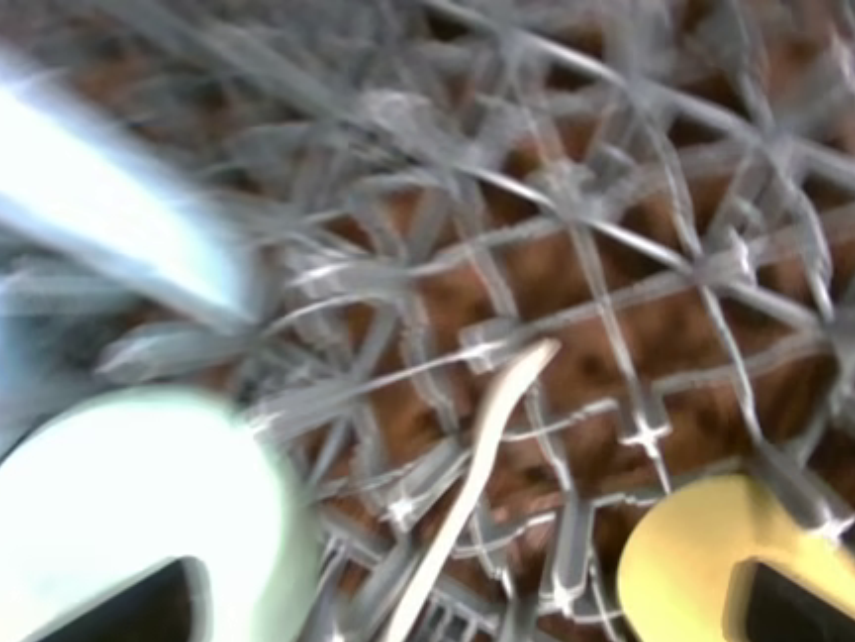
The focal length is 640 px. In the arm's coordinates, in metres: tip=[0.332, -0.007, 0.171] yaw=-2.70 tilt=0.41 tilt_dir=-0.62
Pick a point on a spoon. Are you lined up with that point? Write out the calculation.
Spoon: at (475, 476)
Spot straight below the gripper: (555, 413)
Gap right in the picture ≈ -0.029 m
Gap up in the picture ≈ -0.024 m
Picture right, in the arm's axes = (cos(yaw), sin(yaw)) = (cos(-2.70), sin(-2.70)) = (-0.904, -0.427)
Picture up, in the arm's axes = (-sin(yaw), cos(yaw)) = (0.427, -0.904)
Move = gap right * picture right + gap up * picture up = -0.029 * (-0.904, -0.427) + (-0.024) * (0.427, -0.904) = (0.016, 0.034) m
Goal = tip + move = (0.332, -0.007) + (0.016, 0.034) = (0.348, 0.027) m
Distance to move = sqrt(0.016^2 + 0.034^2) = 0.038 m
Lined up (within 0.02 m)? 0.038 >= 0.02, so no
